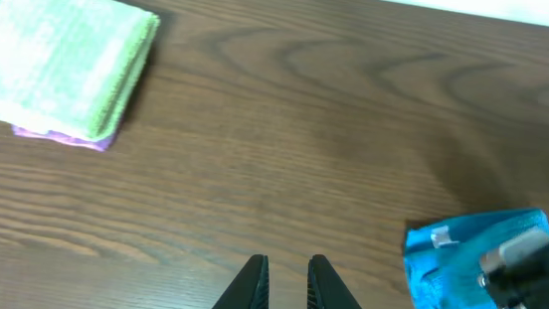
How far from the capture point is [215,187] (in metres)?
0.350

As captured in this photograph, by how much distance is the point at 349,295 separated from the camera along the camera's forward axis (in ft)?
0.222

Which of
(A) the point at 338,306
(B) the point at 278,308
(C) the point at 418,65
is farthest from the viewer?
(C) the point at 418,65

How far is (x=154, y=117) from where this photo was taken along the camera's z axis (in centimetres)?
36.7

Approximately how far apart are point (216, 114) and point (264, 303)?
0.309 metres

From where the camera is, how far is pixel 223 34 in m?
0.395

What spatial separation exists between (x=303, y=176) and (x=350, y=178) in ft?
0.171

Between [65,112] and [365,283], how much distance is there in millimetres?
337

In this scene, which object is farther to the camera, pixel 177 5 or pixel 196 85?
pixel 177 5

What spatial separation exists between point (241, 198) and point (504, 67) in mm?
364

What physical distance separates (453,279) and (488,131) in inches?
7.26

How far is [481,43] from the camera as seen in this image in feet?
1.315

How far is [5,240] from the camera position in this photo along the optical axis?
1.090 feet

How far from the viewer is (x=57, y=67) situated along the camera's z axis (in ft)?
1.012

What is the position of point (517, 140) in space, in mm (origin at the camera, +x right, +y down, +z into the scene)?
(290, -17, 371)

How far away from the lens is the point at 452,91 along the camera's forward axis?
1.260 ft

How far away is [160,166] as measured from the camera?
1.163 ft

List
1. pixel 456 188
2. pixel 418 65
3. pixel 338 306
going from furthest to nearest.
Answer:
1. pixel 418 65
2. pixel 456 188
3. pixel 338 306

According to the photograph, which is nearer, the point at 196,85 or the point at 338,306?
the point at 338,306

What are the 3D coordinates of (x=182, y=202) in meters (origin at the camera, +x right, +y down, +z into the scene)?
(-0.097, 0.051, 0.346)

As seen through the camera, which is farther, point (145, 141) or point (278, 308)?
point (145, 141)

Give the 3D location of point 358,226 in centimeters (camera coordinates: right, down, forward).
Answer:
(9.1, 7.7, 34.4)
